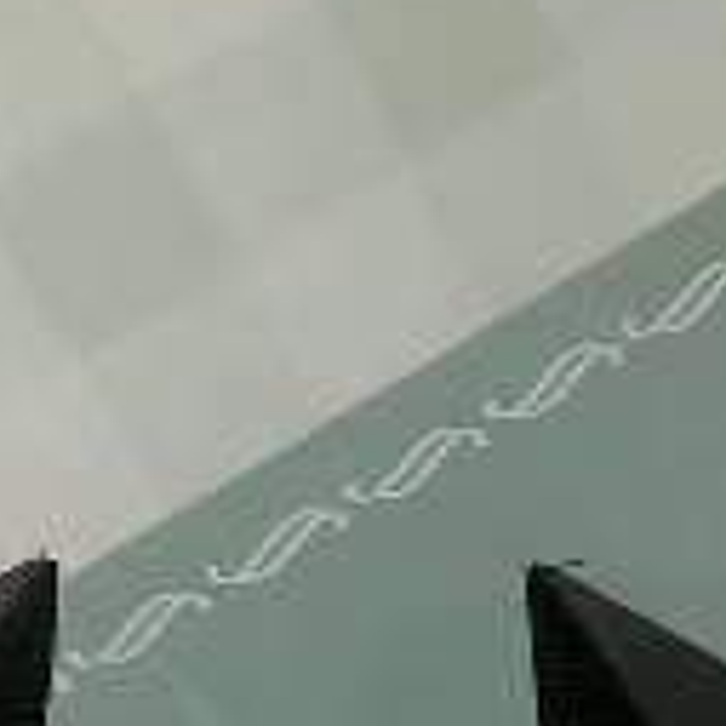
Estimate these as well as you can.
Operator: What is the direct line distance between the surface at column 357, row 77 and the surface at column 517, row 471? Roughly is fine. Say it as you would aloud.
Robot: Nine centimetres.
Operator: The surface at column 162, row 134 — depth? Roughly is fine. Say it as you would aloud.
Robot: Twenty-seven centimetres.
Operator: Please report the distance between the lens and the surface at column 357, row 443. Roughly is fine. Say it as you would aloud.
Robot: Twenty-nine centimetres.
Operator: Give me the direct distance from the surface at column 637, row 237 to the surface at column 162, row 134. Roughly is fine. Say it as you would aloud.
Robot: Ten centimetres.
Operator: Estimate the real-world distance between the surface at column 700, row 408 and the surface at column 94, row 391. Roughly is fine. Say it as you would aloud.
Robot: Thirteen centimetres.
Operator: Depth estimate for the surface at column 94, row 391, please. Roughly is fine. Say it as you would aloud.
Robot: Twenty-eight centimetres.
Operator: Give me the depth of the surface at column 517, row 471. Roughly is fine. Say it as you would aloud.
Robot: Thirty centimetres.
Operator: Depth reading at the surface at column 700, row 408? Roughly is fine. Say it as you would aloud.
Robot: Thirty-one centimetres.
